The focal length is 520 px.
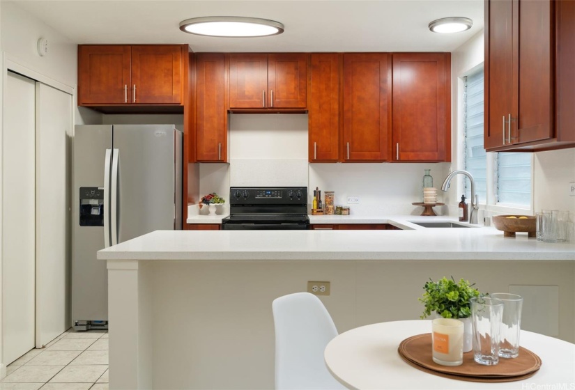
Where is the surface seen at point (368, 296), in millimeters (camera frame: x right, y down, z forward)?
(404, 507, 2611)

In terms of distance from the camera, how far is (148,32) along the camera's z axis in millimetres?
4246

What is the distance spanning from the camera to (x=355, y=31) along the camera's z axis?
167 inches

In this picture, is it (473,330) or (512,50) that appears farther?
(512,50)

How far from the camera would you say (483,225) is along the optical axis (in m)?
4.00

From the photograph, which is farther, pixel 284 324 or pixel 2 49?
pixel 2 49

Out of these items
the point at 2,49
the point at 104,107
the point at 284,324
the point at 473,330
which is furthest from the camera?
the point at 104,107

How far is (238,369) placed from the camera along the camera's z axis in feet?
8.58

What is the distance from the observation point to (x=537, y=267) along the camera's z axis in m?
2.62

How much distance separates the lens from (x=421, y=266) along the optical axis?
2.62 m

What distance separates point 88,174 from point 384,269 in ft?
9.17

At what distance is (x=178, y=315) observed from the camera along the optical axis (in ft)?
8.59

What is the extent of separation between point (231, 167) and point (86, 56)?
1.65 meters

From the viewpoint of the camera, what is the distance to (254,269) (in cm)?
261

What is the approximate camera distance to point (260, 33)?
13.4 ft

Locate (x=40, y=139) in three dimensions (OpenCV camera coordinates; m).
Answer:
(-1.87, -0.42, 3.96)

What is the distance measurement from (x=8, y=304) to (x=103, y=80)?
2.06m

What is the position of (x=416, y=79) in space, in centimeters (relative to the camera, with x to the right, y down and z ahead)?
(121, -108, 489)

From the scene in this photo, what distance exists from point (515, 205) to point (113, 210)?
3.09 metres

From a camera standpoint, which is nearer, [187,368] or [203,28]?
[187,368]

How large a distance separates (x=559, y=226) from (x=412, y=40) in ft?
7.78

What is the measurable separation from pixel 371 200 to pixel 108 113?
2.75m

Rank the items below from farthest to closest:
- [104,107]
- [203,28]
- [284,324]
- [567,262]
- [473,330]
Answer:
[104,107] → [203,28] → [567,262] → [284,324] → [473,330]
